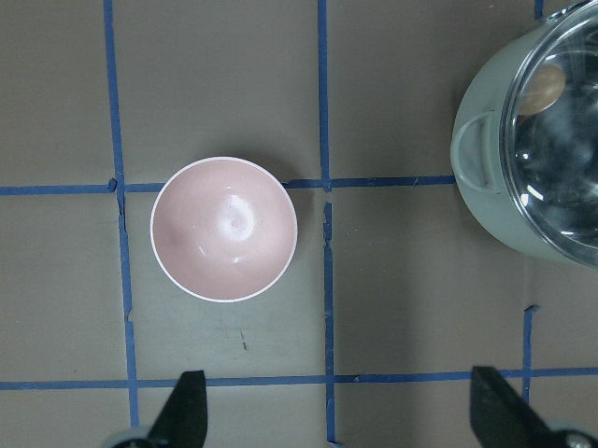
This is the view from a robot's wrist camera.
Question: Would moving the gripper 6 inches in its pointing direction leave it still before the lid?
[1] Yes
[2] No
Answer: 1

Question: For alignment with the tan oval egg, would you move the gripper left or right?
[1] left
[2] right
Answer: 2

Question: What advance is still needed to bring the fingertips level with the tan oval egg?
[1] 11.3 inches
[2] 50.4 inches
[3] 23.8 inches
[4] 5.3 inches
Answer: 1

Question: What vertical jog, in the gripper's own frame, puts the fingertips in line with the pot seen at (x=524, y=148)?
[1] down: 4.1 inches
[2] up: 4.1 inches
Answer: 2

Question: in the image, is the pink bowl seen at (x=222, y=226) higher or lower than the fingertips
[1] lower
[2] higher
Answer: 2

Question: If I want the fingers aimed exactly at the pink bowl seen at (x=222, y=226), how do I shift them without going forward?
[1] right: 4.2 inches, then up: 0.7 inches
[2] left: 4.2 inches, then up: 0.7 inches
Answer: 2

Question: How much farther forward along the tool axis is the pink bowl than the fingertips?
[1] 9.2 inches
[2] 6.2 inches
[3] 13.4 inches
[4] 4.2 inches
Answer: 3

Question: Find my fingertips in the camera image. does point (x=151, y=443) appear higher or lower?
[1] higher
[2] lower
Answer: 2

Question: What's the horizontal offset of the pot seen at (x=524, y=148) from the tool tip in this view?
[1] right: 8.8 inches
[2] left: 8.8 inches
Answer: 1

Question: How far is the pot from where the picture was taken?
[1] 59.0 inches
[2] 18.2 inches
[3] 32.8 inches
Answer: 2

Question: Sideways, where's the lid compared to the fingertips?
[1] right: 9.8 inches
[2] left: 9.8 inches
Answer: 1

